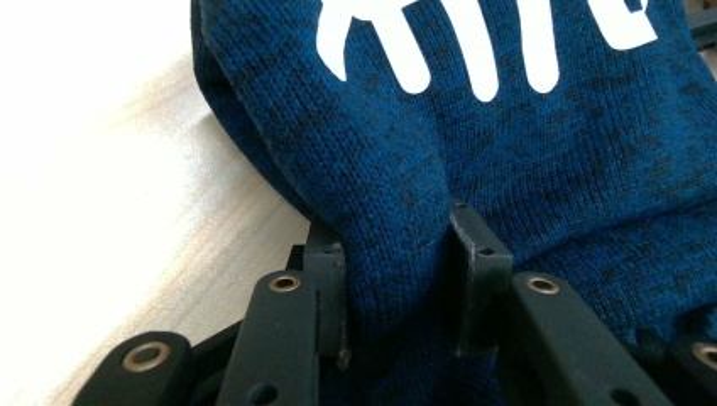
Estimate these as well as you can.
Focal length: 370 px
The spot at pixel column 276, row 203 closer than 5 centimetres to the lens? no
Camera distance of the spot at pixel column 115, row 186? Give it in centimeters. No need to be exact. about 10 centimetres
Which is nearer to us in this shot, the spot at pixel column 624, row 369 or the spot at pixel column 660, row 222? the spot at pixel column 624, row 369
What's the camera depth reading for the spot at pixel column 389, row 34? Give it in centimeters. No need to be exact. about 9 centimetres
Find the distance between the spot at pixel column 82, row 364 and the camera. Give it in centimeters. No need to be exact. about 9 centimetres
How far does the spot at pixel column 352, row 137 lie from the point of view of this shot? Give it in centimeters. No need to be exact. about 8 centimetres
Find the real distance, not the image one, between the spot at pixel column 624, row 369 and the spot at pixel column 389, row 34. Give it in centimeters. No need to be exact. about 8 centimetres
